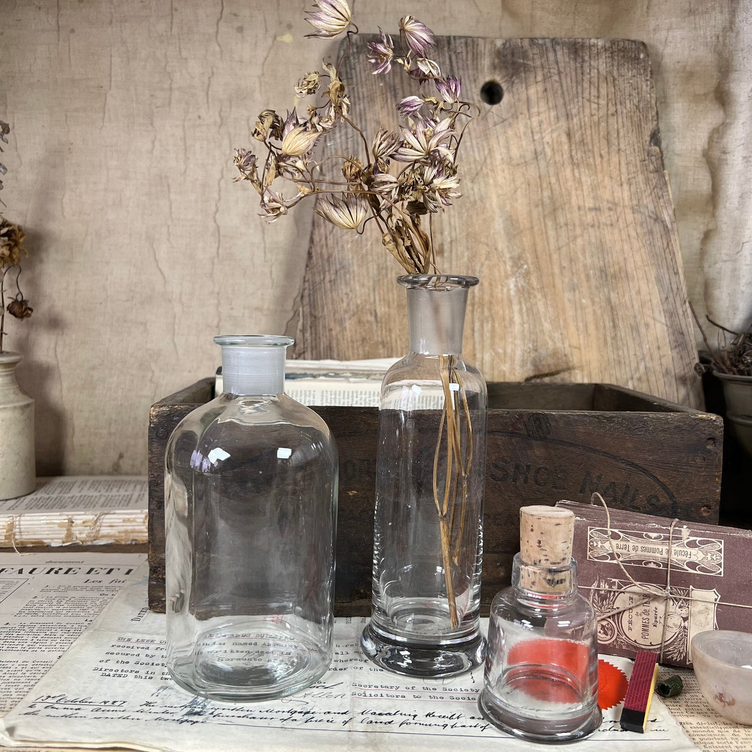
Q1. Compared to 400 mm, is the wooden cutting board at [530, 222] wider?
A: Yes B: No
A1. B

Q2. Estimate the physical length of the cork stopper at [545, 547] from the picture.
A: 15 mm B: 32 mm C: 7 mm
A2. B

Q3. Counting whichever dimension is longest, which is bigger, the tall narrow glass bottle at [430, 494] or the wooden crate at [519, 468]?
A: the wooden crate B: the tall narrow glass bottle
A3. A

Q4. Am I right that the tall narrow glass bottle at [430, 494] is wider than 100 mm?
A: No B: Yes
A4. A

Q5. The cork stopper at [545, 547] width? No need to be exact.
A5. 19 mm.

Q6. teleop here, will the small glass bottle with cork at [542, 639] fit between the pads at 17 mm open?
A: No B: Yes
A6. A

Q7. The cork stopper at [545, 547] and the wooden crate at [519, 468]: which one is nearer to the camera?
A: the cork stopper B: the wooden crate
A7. A

